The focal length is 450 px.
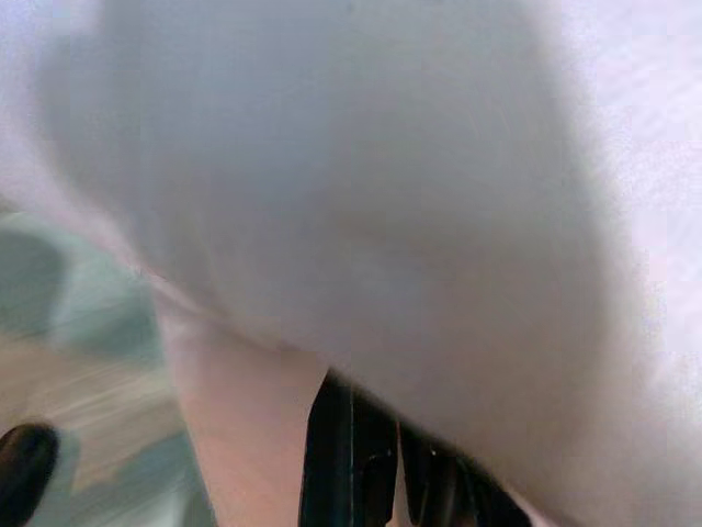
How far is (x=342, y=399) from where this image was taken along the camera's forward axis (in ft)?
0.24

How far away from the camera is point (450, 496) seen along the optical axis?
0.06 meters

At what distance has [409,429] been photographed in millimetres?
78

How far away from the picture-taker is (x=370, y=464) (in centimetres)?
7.0

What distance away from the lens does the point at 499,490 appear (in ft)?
0.19

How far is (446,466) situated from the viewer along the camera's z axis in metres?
0.07

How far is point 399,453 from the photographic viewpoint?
0.08 m

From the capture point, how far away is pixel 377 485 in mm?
73
